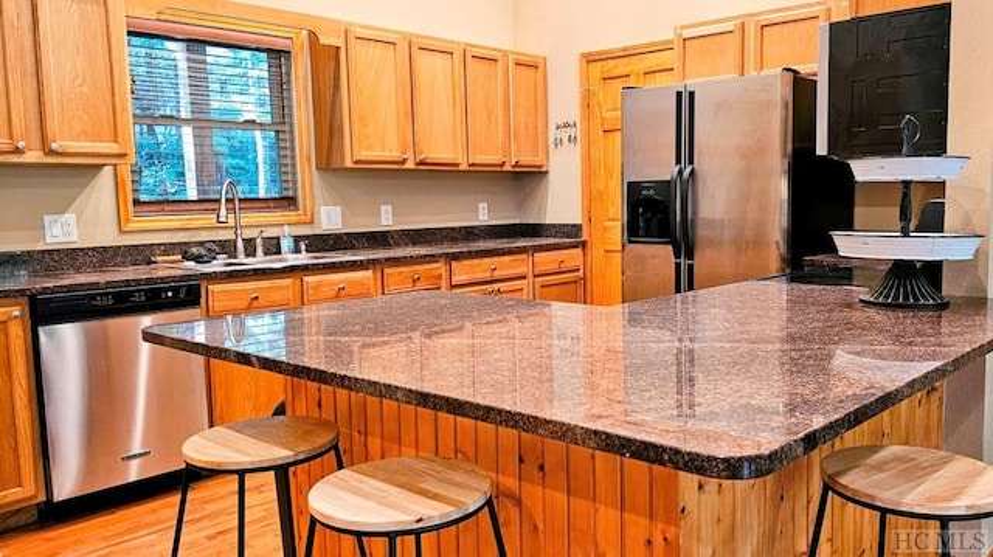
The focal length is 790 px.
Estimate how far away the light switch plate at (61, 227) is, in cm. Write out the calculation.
Edges: (43, 229), (78, 229)
Physical size ≈ 14.8 cm
Apparent size = 78 − 43 = 35 px
Distance = focal length × physical size ÷ apparent size = 790 × 14.8 ÷ 35 = 334.1 cm
